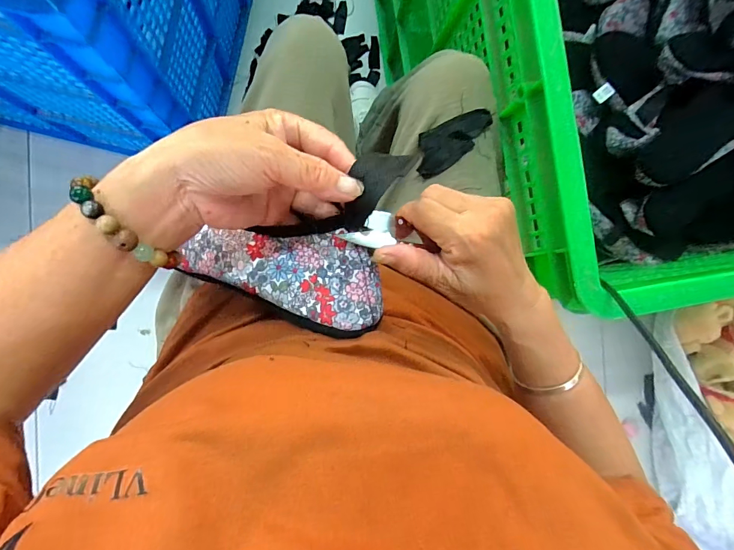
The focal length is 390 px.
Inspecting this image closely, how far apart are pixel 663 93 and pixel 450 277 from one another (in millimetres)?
570

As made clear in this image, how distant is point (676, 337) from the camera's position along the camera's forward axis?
0.83 m

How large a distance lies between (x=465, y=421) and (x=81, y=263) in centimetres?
21.5

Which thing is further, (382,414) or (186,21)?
(186,21)

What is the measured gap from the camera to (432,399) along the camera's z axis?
206 millimetres

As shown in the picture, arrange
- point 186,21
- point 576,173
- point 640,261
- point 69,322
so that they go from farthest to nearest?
point 640,261 > point 186,21 > point 576,173 > point 69,322

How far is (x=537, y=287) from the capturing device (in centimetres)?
28.5

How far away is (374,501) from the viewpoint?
0.17 metres

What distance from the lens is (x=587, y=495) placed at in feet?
0.64

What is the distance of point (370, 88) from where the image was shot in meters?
0.84

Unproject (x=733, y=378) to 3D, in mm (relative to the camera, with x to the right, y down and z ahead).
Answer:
(713, 202, 768)

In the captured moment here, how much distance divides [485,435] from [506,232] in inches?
4.98

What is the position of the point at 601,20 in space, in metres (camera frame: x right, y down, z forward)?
(0.411, -0.446, 0.691)

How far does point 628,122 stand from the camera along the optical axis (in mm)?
628

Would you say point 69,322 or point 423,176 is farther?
point 423,176

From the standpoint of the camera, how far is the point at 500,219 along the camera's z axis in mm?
254

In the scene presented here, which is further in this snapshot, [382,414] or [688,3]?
[688,3]

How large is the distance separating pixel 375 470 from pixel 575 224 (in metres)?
0.27

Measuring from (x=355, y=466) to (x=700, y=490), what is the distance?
997 millimetres

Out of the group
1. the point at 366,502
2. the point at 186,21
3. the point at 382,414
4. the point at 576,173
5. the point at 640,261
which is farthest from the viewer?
the point at 640,261

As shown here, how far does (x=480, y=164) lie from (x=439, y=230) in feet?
0.64

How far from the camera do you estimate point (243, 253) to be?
0.907ft

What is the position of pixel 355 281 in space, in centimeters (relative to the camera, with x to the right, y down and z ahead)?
(-0.8, 0.5, 26.0)
